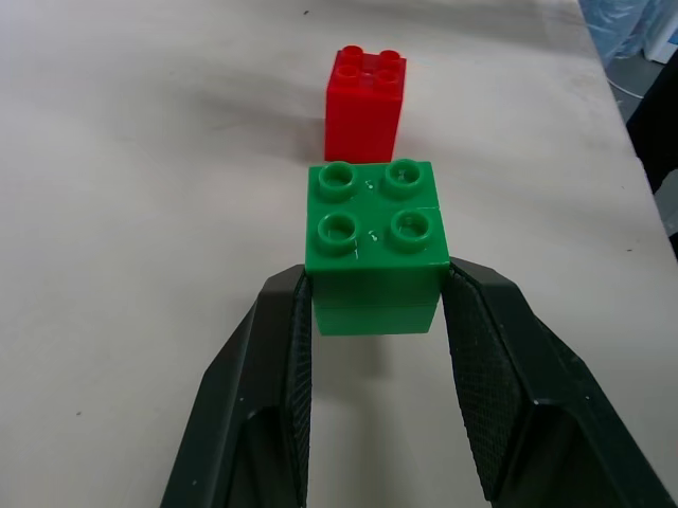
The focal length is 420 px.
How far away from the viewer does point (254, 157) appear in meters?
0.188

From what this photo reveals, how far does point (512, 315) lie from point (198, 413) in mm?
53

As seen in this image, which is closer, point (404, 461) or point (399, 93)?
point (404, 461)

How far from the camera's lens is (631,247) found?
6.72 inches

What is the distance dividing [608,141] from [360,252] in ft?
0.623

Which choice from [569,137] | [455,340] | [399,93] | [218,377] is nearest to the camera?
[218,377]

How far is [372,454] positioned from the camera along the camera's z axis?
113 millimetres

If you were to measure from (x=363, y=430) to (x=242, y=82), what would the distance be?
0.183 metres

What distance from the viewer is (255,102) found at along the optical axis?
209 mm

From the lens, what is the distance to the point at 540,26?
0.285 meters

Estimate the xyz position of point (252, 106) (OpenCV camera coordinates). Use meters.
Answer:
(-0.043, -0.075, 0.207)

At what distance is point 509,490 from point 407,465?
0.049 meters

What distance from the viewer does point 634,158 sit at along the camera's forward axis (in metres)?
0.208

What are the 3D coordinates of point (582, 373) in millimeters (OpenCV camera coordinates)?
(37, 18, 63)

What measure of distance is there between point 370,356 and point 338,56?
4.79 inches

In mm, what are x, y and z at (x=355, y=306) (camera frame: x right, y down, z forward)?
(4, 13, 107)

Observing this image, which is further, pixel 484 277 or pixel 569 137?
pixel 569 137

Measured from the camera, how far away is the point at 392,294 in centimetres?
10.2

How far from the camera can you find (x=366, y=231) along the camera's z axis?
9.8 centimetres

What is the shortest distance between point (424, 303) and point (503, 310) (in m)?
0.035

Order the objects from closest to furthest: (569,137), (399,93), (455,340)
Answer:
(455,340)
(399,93)
(569,137)

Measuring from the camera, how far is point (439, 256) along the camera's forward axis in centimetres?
9.3

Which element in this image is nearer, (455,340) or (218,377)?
(218,377)
